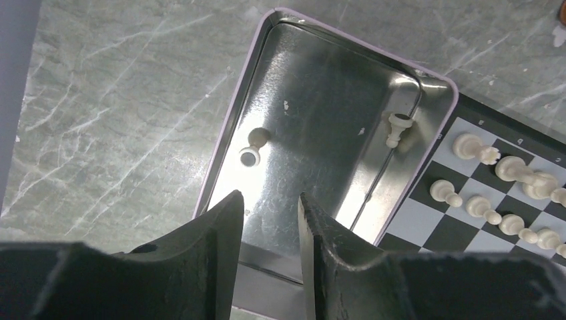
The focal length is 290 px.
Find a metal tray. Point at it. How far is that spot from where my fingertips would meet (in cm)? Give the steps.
Where the fingertips would meet: pixel (270, 195), depth ≈ 14.9 cm
Metal tray: pixel (325, 85), depth ≈ 20.0 cm
Forward = object depth - fingertip depth = 20.0 - 14.9 = 5.1 cm
Right of the fingertips ≈ 3.6 cm
Down from the fingertips ≈ -7.1 cm
Distance = √(forward² + right² + down²) = √(5.1² + 3.6² + (-7.1)²) = 9.5 cm
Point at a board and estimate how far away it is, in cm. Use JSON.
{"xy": [429, 227], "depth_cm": 21.6}
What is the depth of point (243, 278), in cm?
24.5
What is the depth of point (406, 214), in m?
0.213
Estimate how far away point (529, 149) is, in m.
0.196
